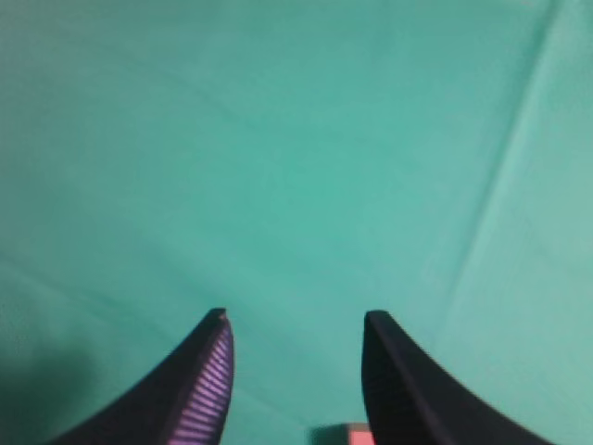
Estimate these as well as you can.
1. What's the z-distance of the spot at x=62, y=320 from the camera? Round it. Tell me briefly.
Approximately 31 cm.
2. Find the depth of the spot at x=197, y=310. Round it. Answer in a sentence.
The camera is 31 cm from the spot at x=197, y=310.
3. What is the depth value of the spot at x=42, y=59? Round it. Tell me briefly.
About 37 cm from the camera.
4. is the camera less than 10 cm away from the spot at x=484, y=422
Yep
